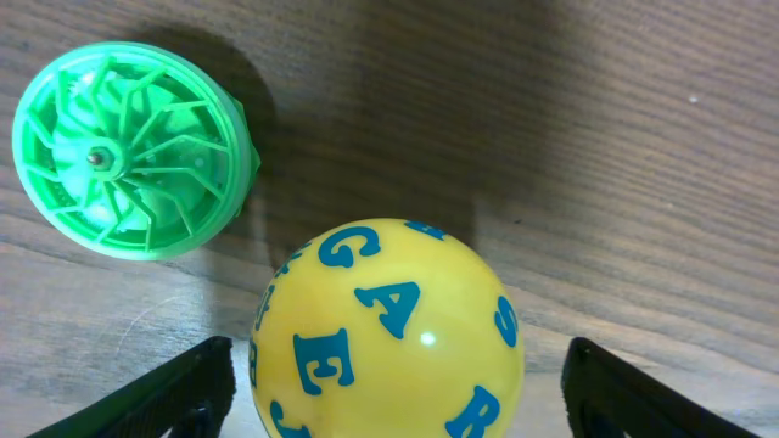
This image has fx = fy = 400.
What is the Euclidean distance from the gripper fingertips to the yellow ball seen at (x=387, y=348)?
27 millimetres
